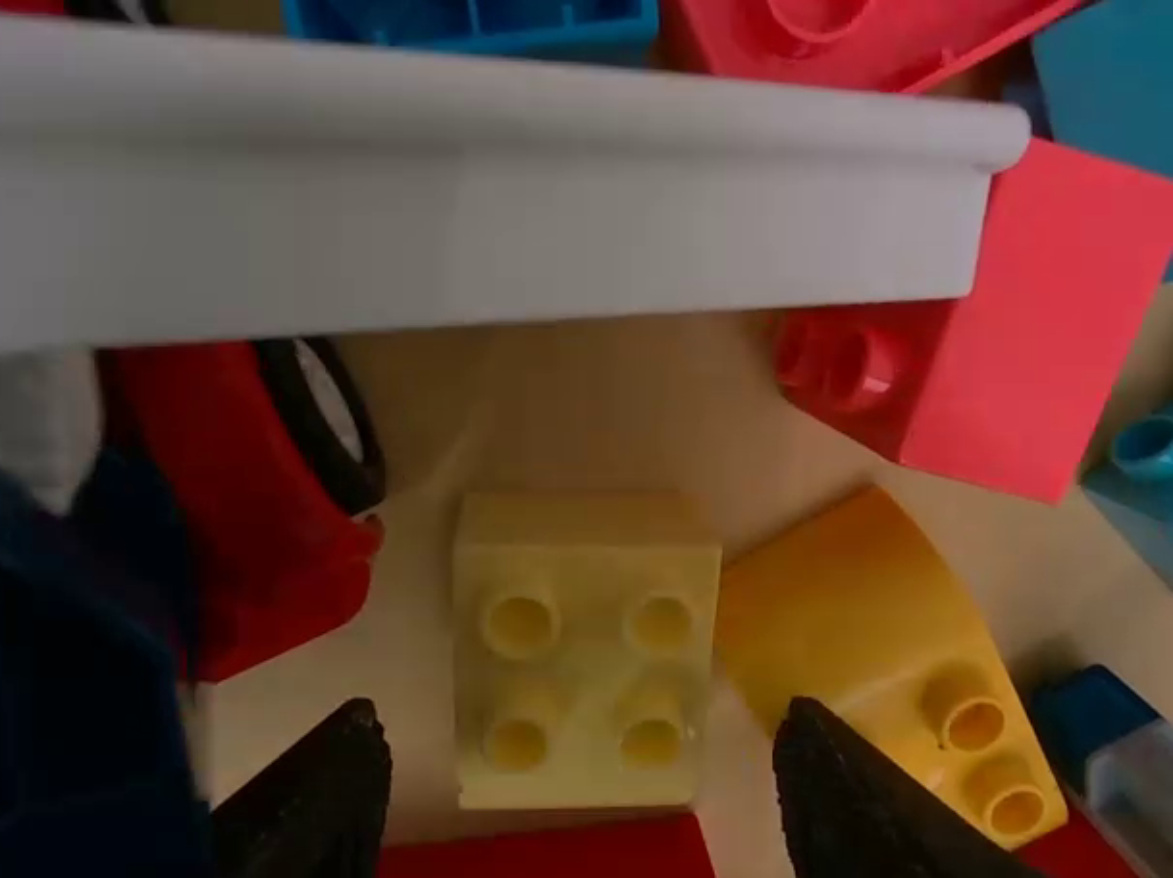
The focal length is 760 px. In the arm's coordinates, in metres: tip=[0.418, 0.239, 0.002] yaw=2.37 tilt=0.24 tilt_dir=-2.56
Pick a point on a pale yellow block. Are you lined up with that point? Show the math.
Pale yellow block: at (584, 655)
Where the gripper would land: (577, 741)
Gap right in the picture ≈ 0.002 m
Gap up in the picture ≈ 0.011 m
Picture right, in the arm's axes = (cos(yaw), sin(yaw)) = (cos(2.37), sin(2.37)) = (-0.717, 0.697)
Picture up, in the arm's axes = (-sin(yaw), cos(yaw)) = (-0.697, -0.717)
Move = gap right × picture right + gap up × picture up = 0.002 × (-0.717, 0.697) + 0.011 × (-0.697, -0.717) = (-0.009, -0.006) m
Goal = tip + move = (0.418, 0.239) + (-0.009, -0.006) = (0.409, 0.233) m
Length of the move = √((-0.009)² + (-0.006)²) = 0.011 m
Lined up (within 0.02 m)? 0.011 < 0.02, so yes
